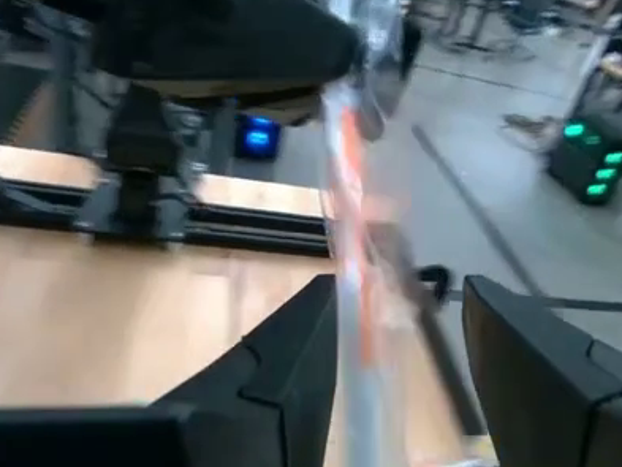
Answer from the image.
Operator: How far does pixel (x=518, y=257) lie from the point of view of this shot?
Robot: Approximately 100.9 in
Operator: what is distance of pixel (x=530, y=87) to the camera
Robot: Approximately 211.5 in
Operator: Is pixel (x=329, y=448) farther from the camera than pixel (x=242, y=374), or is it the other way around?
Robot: Pixel (x=329, y=448)
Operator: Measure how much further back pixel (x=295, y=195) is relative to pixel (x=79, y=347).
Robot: Approximately 12.6 in
